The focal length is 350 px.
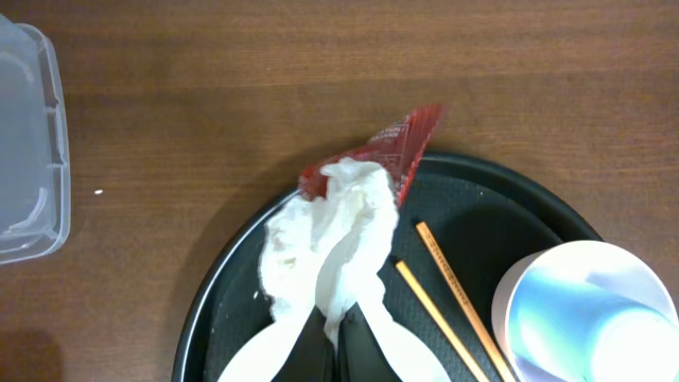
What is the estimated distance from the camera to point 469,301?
27.5 centimetres

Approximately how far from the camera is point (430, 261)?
0.281m

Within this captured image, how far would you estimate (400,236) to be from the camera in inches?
11.12

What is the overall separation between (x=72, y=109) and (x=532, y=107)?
1.308ft

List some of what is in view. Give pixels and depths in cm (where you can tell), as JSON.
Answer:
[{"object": "crumpled white tissue", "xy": [331, 236]}, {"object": "red shiny wrapper", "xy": [395, 149]}, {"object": "round black tray", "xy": [212, 297], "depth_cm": 26.1}]

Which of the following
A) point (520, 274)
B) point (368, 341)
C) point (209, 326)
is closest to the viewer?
point (368, 341)

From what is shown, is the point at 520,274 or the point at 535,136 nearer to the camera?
the point at 520,274

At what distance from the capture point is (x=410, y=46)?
0.309m

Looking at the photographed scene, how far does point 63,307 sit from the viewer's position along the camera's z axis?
26.9cm

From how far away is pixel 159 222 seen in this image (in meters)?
0.280

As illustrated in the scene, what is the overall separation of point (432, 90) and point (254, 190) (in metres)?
0.178

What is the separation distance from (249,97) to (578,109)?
0.294m

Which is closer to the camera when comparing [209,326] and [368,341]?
[368,341]

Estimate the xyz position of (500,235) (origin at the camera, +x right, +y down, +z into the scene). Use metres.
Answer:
(0.133, 0.036, 0.286)

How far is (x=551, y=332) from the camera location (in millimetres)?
221

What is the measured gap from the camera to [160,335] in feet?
0.882

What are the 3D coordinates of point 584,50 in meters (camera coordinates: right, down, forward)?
(0.225, -0.131, 0.315)

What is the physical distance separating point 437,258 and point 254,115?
0.639ft
